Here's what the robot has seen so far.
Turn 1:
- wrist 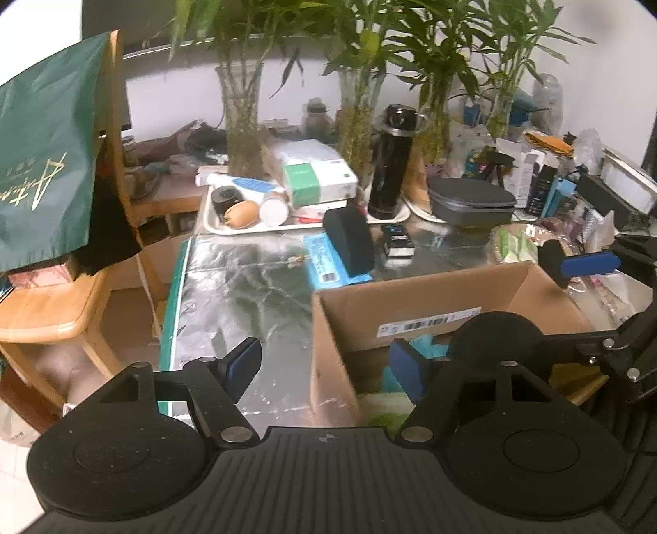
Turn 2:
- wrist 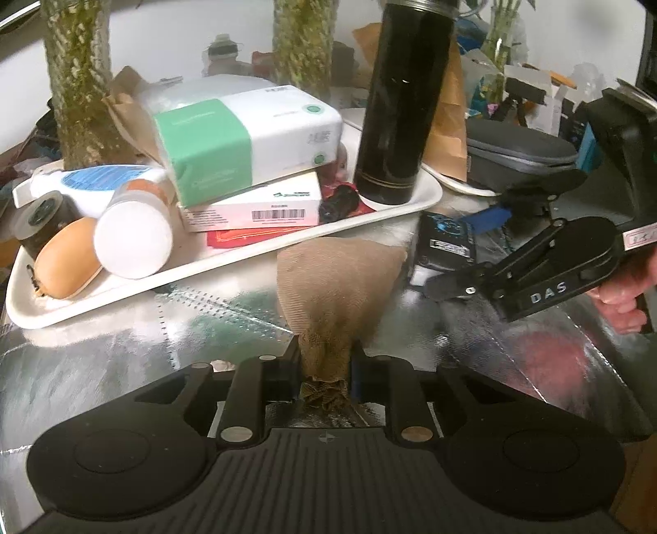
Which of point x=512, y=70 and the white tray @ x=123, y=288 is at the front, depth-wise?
the white tray @ x=123, y=288
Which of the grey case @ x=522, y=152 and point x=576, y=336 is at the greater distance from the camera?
the grey case @ x=522, y=152
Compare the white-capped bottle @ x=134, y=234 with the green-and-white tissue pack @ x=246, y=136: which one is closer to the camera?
the white-capped bottle
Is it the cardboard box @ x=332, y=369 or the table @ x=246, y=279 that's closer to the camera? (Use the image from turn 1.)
the cardboard box
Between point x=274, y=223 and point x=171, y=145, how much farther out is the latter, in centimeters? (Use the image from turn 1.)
39.0 centimetres
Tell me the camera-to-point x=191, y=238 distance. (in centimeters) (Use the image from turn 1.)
54.6 centimetres
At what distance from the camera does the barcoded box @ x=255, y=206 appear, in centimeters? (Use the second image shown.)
21.8 centimetres
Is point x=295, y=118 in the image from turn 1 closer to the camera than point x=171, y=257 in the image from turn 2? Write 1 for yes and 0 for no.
0
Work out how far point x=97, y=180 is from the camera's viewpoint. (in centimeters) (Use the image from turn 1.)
54.8 centimetres
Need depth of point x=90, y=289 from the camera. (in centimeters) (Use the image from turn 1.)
45.0 centimetres
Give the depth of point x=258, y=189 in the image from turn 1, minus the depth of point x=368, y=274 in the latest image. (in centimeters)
43.1 centimetres
